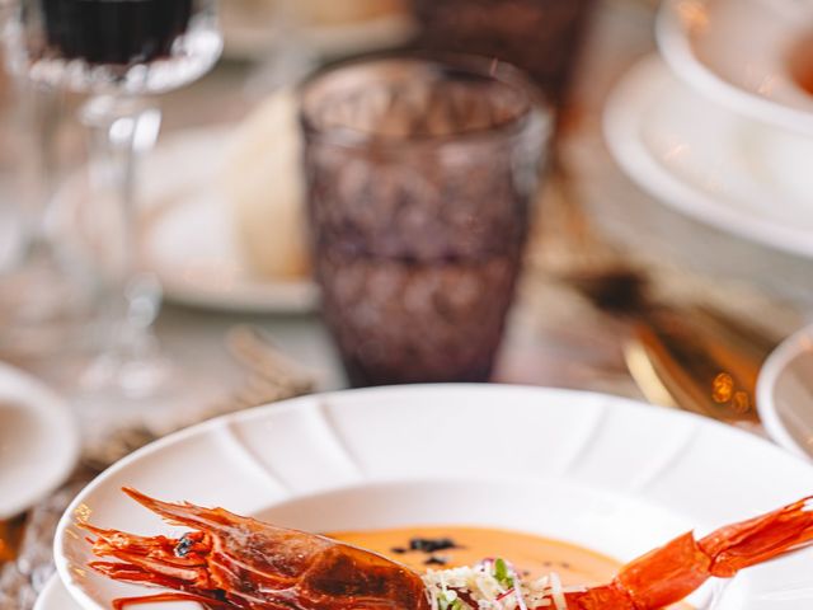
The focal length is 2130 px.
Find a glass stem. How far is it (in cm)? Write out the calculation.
Location: (121, 217)
Endpoints: (113, 95), (131, 362)
Size in the image = sqrt((131 - 113)**2 + (362 - 95)**2) = 268 px
True size ~ 9.6 cm
Distance from the camera = focal length * true size / size in the image = 2130 * 9.6 / 268 = 76.3 cm
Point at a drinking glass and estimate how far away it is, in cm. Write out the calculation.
Location: (421, 210)
Endpoints: (410, 380), (426, 57)
Size in the image = sqrt((426 - 410)**2 + (380 - 57)**2) = 323 px
True size ~ 11.0 cm
Distance from the camera = focal length * true size / size in the image = 2130 * 11.0 / 323 = 72.5 cm
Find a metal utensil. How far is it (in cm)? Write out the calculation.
Location: (661, 329)
Endpoints: (554, 202), (757, 418)
Size in the image = sqrt((757 - 554)**2 + (418 - 202)**2) = 296 px
True size ~ 10.0 cm
Distance from the camera = focal length * true size / size in the image = 2130 * 10.0 / 296 = 72.0 cm
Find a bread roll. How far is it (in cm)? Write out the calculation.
Location: (268, 191)
Endpoints: (264, 102), (275, 278)
Size in the image = sqrt((275 - 264)**2 + (278 - 102)**2) = 176 px
True size ~ 6.6 cm
Distance from the camera = focal length * true size / size in the image = 2130 * 6.6 / 176 = 79.9 cm
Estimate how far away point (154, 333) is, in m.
0.778
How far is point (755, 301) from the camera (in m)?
0.772
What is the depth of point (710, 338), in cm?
71.4
